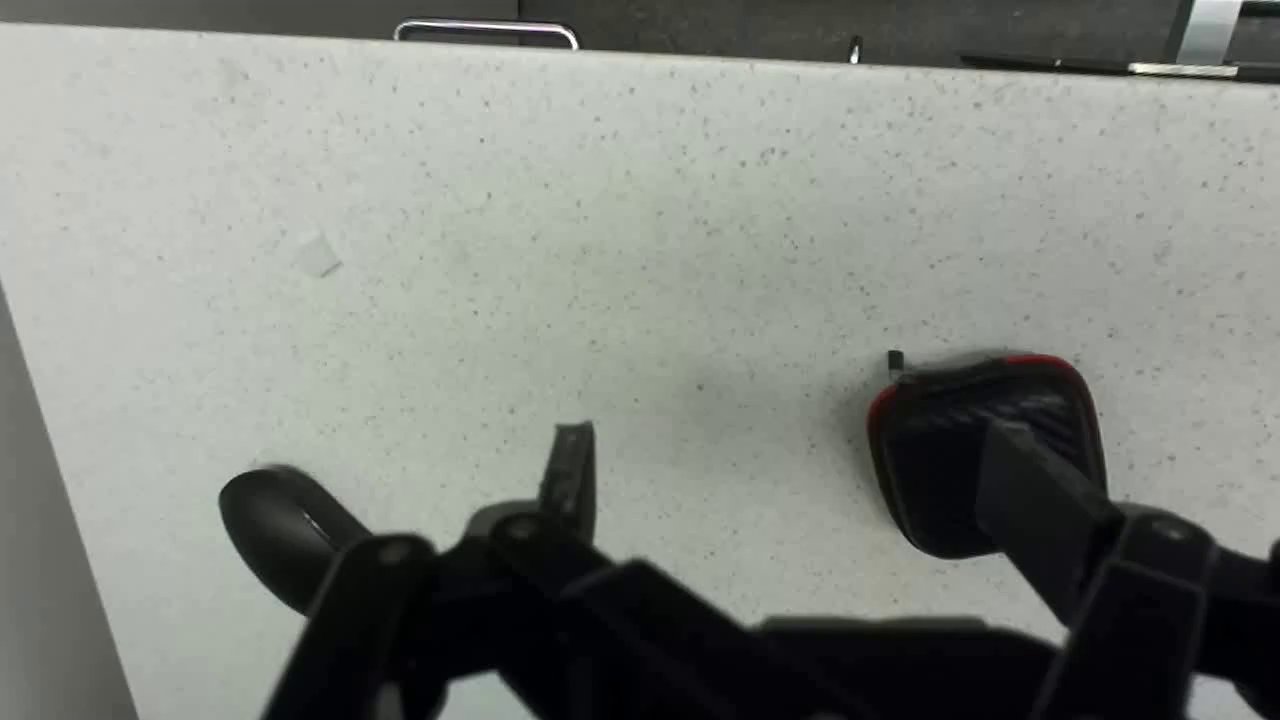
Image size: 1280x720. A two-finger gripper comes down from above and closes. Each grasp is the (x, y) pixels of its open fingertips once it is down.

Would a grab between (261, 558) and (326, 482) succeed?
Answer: Yes

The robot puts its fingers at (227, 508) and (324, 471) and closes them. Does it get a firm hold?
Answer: Yes

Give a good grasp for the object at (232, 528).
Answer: [[248, 455], [339, 594]]

